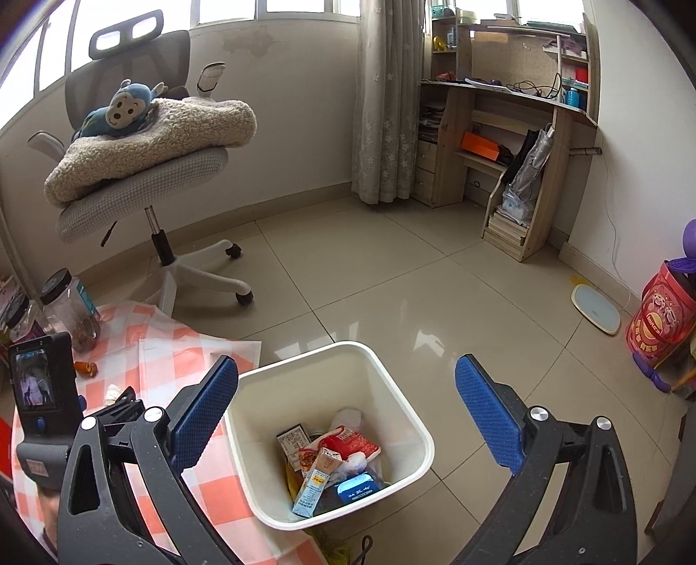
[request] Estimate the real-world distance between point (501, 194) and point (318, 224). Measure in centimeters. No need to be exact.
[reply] 88 centimeters.
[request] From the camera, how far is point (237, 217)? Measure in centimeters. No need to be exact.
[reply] 127 centimeters.
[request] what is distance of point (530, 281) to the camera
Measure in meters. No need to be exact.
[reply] 0.91 meters.
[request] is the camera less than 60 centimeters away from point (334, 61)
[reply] No.
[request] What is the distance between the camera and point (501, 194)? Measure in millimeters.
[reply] 1022 millimeters.
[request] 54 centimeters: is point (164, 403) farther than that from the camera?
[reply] No.
